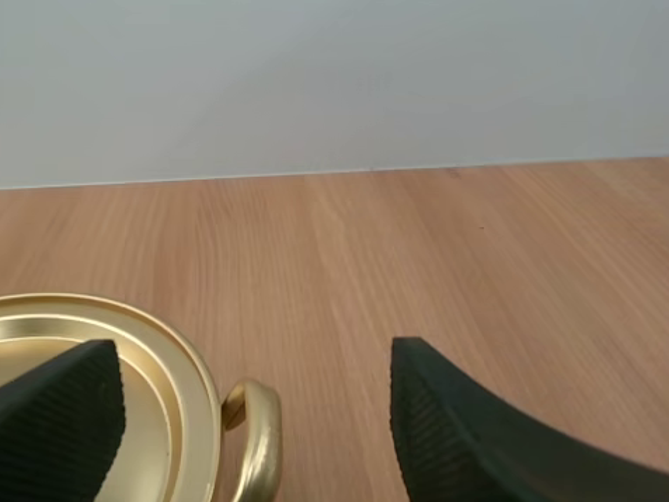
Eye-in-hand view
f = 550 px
Out of the side handle seen at (258, 448) and the spot at (17, 18), which is closer in? The side handle seen at (258, 448)
Where along the depth axis is the spot at (629, 369), counting from the camera? (Unit: centimetres) 30.9 cm
What's the distance to the spot at (574, 477) from the camera position? (Unit: centimetres) 6.1 cm
Report the depth value at the spot at (599, 376). (Unit: centimetres) 30.5 cm
Report the depth value at the spot at (410, 247). (Unit: centimetres) 40.2 cm
Depth to the spot at (9, 407), please. (Unit: centimetres) 8.0 cm
